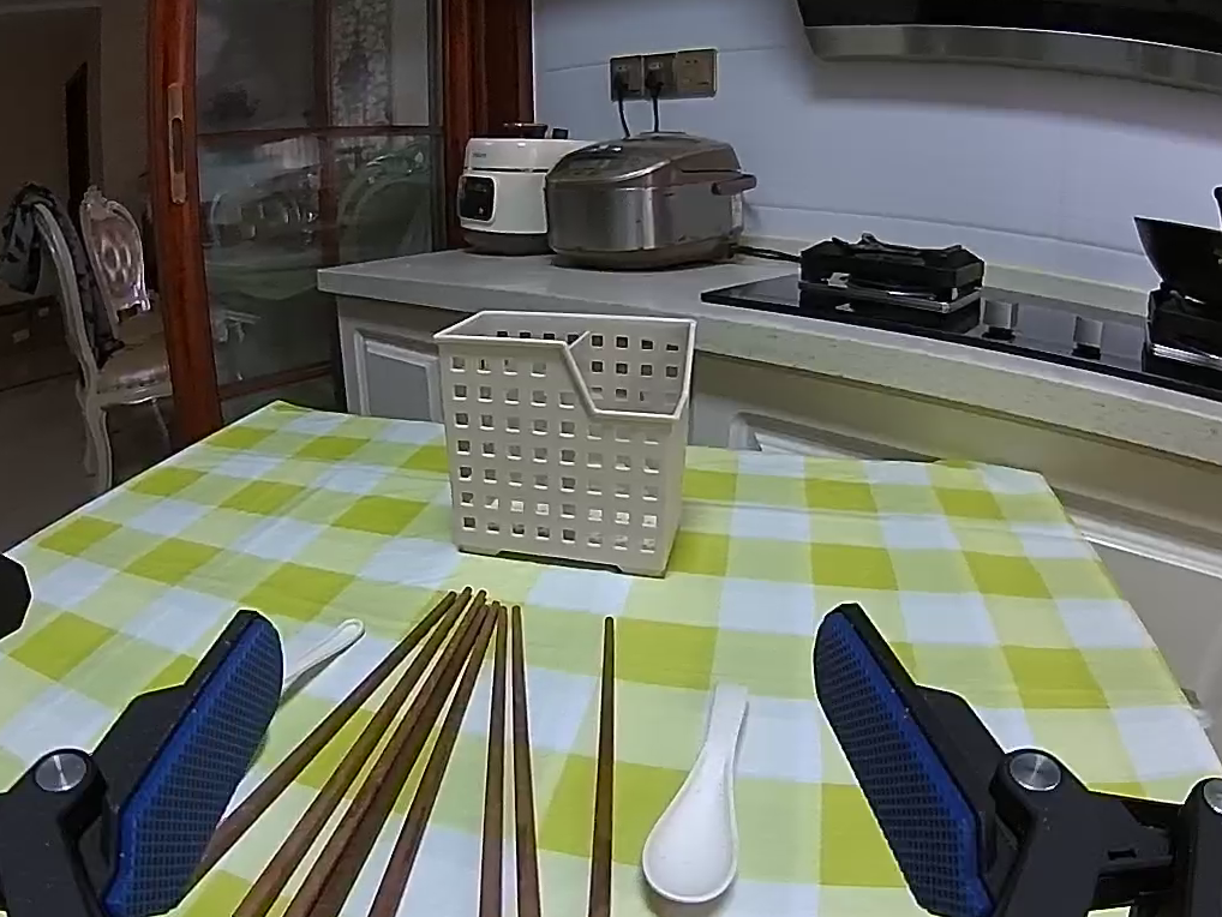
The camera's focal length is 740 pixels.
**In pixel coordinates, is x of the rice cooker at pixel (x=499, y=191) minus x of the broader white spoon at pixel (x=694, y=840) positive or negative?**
negative

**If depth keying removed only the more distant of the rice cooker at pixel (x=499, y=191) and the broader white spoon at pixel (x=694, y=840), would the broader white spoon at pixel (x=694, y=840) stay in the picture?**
yes

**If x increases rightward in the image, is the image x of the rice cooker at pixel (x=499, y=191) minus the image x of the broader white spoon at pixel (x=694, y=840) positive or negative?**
negative

